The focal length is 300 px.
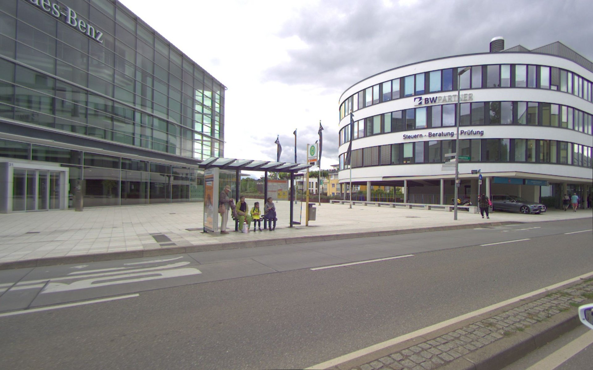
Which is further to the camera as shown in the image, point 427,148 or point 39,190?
point 427,148

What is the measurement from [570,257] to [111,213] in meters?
20.7

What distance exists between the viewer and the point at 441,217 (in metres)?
16.8

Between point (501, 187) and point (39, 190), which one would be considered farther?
point (501, 187)

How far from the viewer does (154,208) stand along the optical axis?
21.7 meters

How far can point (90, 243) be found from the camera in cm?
839

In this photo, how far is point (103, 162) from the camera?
157 feet

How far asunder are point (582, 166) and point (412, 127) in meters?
20.1

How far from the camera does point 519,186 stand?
3204cm

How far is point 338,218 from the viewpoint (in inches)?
644

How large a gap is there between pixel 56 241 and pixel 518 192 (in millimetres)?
38151

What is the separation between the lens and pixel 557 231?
12129 mm

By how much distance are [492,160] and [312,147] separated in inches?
1039

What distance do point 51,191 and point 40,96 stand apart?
34179mm

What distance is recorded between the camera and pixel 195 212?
19567 mm

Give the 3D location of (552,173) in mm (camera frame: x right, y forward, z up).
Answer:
(22259, 26666, 1154)

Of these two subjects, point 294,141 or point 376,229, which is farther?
point 294,141

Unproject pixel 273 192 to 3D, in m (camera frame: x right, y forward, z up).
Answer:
(-1.04, 12.57, -0.20)

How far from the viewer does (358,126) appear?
130 ft

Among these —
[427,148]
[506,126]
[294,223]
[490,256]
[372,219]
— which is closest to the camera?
[490,256]

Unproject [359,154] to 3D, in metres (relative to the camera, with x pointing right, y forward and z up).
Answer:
(7.82, 39.37, 4.15)

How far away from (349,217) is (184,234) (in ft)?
32.2

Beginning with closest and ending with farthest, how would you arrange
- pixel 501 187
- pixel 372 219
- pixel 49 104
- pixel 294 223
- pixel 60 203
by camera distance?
pixel 294 223, pixel 372 219, pixel 60 203, pixel 501 187, pixel 49 104
